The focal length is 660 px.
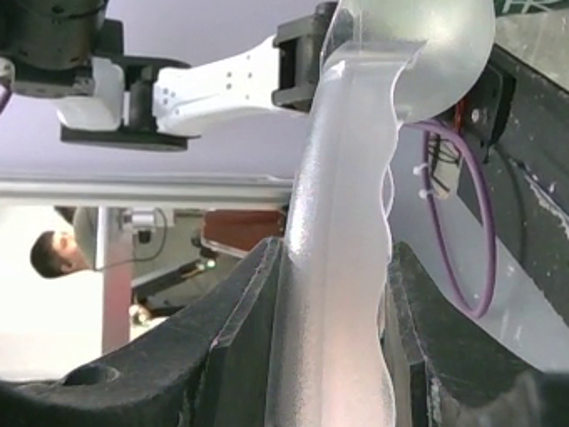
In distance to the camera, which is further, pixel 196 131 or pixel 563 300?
pixel 196 131

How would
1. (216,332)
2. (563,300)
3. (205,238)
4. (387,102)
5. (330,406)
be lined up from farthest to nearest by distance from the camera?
(205,238) → (563,300) → (387,102) → (330,406) → (216,332)

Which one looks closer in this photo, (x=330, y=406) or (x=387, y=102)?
(x=330, y=406)

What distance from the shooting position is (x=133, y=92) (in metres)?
0.663

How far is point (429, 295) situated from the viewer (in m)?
0.106

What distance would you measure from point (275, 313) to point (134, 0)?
2.338 feet

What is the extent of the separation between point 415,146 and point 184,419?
594mm

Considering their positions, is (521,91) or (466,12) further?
(521,91)

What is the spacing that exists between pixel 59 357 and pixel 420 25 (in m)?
3.360

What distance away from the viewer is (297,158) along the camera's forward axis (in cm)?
88.3

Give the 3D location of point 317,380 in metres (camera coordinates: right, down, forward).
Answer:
(0.006, 0.029, 0.118)

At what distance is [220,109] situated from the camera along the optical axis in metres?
0.588

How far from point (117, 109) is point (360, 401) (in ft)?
1.881

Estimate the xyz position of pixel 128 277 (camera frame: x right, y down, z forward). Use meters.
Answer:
(-0.240, 0.097, 1.061)

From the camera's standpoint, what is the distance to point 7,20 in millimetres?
377

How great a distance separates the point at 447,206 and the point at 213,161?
1.281 ft

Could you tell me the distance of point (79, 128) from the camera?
65.4 cm

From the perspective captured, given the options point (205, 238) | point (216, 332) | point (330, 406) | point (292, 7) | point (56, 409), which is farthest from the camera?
point (205, 238)

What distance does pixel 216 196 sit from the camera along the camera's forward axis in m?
0.860

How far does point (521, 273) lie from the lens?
43.0cm

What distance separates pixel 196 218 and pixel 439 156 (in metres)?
0.535

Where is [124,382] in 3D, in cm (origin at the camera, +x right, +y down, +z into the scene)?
(-1.6, 1.7, 7.2)

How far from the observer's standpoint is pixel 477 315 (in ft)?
1.595
